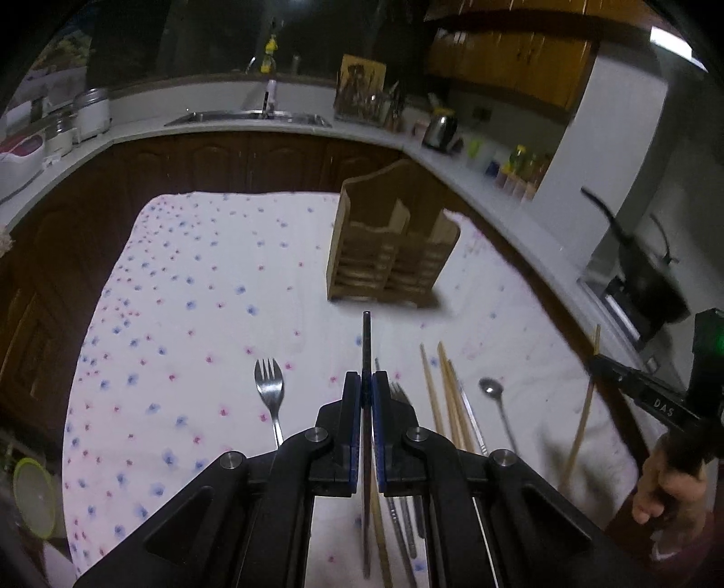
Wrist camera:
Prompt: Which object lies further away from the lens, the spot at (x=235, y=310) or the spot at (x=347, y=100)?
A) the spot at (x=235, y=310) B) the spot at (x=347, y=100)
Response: B

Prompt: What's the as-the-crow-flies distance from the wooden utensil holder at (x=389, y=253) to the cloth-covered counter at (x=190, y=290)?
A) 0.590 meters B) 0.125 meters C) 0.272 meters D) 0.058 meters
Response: C

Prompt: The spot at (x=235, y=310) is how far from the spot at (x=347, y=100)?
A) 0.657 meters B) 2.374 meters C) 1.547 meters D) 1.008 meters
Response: C

